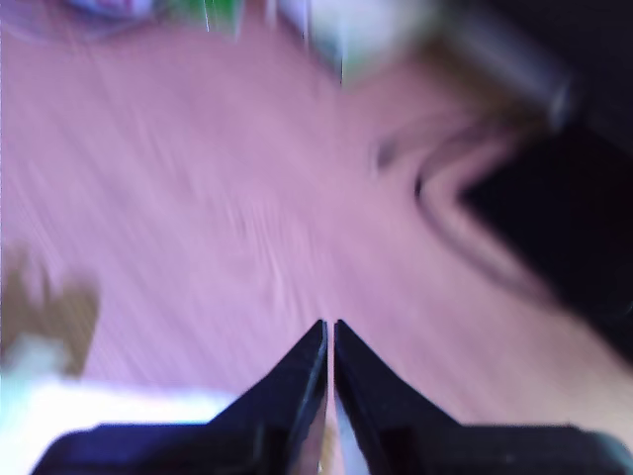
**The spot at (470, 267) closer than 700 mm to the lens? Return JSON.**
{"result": true}

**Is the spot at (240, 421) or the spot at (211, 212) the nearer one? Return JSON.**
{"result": "spot at (240, 421)"}

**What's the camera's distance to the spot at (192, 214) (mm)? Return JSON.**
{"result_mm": 353}

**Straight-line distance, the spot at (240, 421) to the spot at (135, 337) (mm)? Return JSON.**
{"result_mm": 248}

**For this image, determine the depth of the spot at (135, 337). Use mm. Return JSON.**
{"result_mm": 298}

